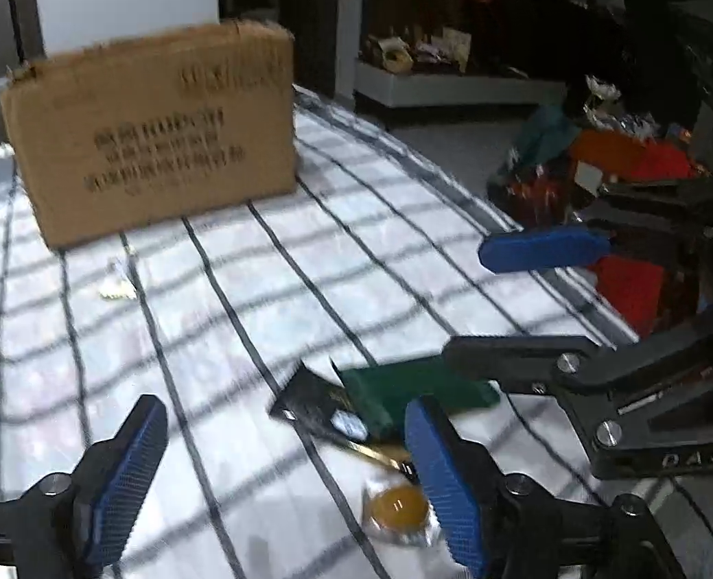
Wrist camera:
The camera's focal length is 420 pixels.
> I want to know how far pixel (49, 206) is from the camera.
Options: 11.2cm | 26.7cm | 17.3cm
26.7cm
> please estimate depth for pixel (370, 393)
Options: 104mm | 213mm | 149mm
213mm
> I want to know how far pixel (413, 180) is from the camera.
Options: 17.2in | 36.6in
17.2in
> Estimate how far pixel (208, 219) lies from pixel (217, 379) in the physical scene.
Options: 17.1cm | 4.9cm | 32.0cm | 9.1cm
17.1cm
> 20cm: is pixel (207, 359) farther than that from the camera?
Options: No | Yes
Yes
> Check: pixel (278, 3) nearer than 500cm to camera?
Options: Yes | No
Yes
